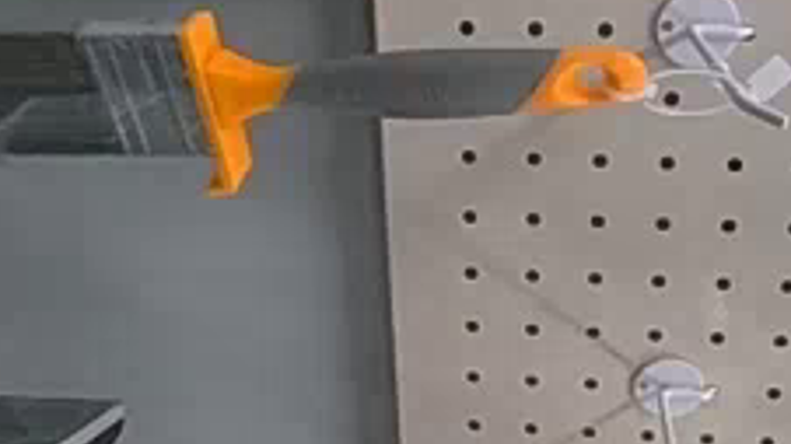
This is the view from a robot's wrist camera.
Q: Would sliding the handle at (456,82) rightward in the image start closing the horizontal gap to the brush at (110,89)?
A: No
Q: Which image half, right or left, should the arm drop a lid in so it shares a side with the brush at (110,89)?
A: Left
